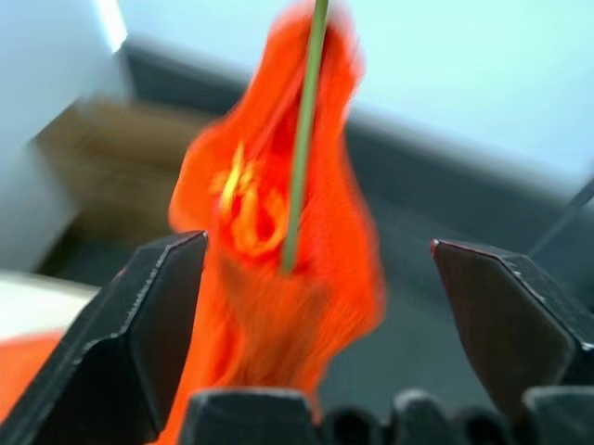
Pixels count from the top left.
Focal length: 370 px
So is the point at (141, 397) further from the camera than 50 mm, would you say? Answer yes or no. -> yes
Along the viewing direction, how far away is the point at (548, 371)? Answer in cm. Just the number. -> 6.2
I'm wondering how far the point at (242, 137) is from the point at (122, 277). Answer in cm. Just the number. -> 8.0
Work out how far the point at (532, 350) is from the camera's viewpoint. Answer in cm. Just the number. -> 6.5
